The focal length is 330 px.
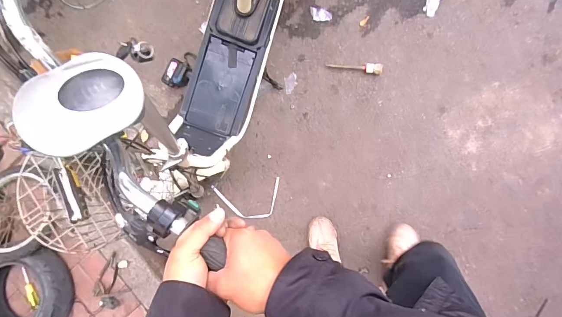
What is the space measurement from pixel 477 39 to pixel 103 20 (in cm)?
157.6

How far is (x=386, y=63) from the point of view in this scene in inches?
48.97

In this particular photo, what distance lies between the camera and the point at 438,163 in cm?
122.0

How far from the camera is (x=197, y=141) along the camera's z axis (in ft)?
3.37

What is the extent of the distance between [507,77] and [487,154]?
0.28 meters

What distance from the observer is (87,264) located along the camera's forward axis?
134.5 cm

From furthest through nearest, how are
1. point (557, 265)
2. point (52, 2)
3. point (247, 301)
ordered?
point (52, 2) > point (557, 265) > point (247, 301)

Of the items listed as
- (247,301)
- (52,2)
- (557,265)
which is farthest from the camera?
(52,2)

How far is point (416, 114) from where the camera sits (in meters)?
1.23

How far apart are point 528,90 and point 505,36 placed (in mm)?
212

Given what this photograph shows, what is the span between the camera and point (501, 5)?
1.15 metres

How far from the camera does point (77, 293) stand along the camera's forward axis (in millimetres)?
1365

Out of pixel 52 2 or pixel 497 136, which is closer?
pixel 497 136

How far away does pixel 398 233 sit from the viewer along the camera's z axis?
1175 mm

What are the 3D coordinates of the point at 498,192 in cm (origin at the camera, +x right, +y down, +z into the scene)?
(82.2, 13.0, 118.4)

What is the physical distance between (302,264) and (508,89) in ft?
3.95

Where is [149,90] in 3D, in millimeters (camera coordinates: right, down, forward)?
(-563, -293, 1451)

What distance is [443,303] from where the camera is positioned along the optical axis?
0.48 metres

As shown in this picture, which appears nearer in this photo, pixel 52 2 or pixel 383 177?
pixel 383 177

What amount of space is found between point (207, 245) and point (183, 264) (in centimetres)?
3.4

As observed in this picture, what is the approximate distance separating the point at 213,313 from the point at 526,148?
128.7cm

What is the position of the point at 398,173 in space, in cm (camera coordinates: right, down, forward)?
(46.0, 5.8, 124.4)

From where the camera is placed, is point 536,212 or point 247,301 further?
point 536,212
